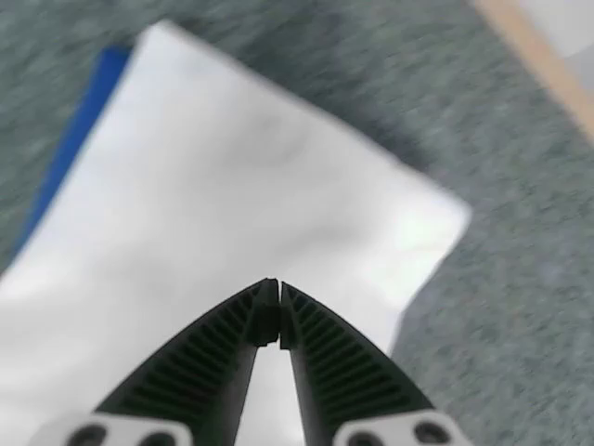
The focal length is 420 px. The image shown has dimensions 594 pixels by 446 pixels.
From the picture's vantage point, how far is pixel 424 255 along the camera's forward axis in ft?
0.679

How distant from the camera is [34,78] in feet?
0.592

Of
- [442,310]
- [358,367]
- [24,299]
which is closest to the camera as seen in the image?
[358,367]

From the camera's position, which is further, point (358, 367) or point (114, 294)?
point (114, 294)

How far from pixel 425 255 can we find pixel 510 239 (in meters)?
0.046

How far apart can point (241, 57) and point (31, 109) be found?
0.094 metres

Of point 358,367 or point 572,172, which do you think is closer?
point 358,367

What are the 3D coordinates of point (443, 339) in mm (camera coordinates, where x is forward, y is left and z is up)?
(208, -68, -58)

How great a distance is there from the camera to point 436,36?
208 millimetres

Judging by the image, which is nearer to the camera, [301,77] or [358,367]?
[358,367]

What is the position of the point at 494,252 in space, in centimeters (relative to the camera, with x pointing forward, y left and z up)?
(21.2, -9.5, -1.5)

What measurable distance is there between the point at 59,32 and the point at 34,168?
6.1 centimetres

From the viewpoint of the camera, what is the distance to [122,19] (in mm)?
186

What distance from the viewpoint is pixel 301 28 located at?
0.648 feet

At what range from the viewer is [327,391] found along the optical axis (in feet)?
0.288

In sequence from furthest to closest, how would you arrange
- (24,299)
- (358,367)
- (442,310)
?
(442,310) > (24,299) > (358,367)

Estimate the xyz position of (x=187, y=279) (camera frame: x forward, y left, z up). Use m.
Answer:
(0.190, 0.054, -0.025)

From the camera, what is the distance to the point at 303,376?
96 millimetres

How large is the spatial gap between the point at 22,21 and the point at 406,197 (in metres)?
0.188

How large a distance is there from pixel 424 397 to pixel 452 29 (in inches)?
7.40

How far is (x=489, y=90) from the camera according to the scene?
212mm

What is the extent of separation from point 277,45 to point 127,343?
15.1 cm

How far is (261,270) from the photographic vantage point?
19.6 centimetres
